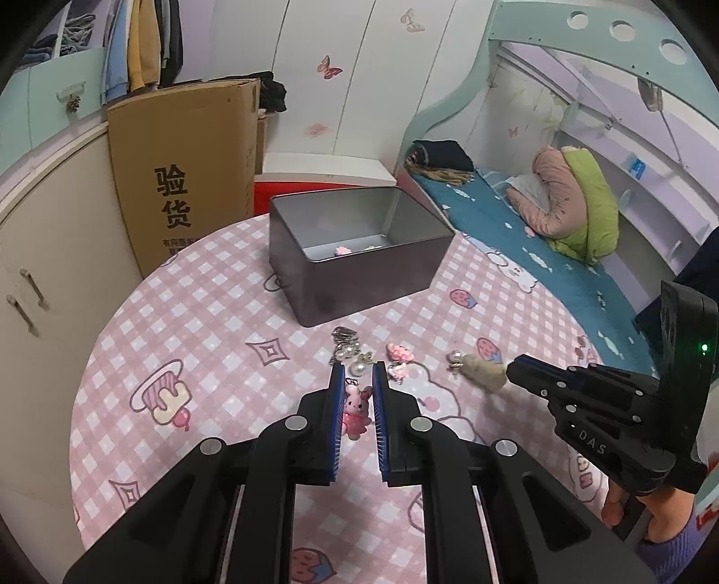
What distance separates the surface at (203, 189) from the camera (inches)? Round it. Digits only.
=> 27
What distance separates the surface at (408, 286) from the camera (inches)? Round it. Digits only.
=> 10
What distance separates the surface at (369, 295) from the camera (inches)? Round it. Digits only.
=> 9
